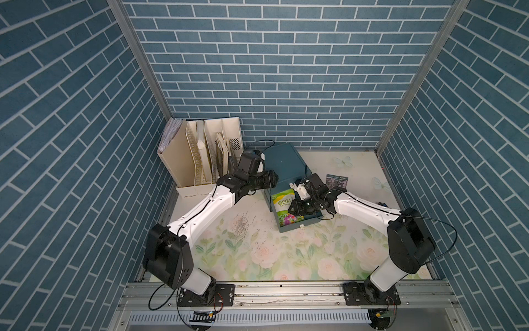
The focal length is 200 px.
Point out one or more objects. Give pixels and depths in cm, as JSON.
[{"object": "white file organizer rack", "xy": [218, 144], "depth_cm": 97.1}, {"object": "beige folder with papers", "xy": [175, 146], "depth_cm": 84.7}, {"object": "white book in rack", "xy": [201, 143], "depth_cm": 88.9}]
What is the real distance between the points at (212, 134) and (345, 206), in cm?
75.8
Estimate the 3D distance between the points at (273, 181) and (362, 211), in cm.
31.9
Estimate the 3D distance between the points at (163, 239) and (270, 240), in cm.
50.9
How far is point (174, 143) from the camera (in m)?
0.85
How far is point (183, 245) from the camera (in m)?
0.42
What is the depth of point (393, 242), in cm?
46.8
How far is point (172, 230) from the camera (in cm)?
44.4
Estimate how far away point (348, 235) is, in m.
0.91
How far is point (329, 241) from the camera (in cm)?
88.8
